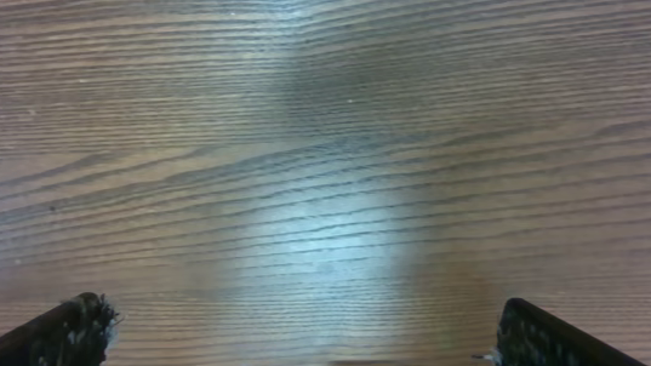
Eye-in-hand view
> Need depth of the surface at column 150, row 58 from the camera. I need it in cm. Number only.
21.6
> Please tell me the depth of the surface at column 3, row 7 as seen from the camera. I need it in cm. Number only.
20.8
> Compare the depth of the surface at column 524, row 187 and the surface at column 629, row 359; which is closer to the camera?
surface at column 629, row 359
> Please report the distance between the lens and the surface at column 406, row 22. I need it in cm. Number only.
20.2
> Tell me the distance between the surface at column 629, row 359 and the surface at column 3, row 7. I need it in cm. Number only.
29.8
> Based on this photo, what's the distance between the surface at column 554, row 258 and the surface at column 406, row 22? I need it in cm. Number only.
17.8
